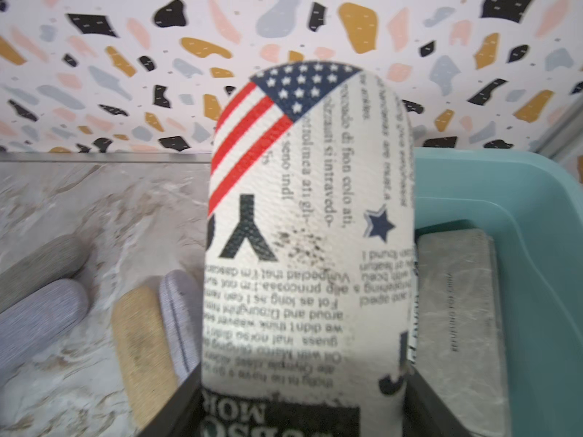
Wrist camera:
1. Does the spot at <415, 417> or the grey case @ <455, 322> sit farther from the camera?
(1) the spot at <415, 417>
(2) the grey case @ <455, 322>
2
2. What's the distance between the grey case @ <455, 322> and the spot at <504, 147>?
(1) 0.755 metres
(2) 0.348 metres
2
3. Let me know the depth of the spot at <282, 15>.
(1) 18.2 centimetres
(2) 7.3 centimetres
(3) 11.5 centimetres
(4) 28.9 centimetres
4
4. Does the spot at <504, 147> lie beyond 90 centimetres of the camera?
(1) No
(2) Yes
1
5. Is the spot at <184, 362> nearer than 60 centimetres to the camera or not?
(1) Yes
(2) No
1
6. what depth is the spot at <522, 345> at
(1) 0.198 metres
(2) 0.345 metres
1
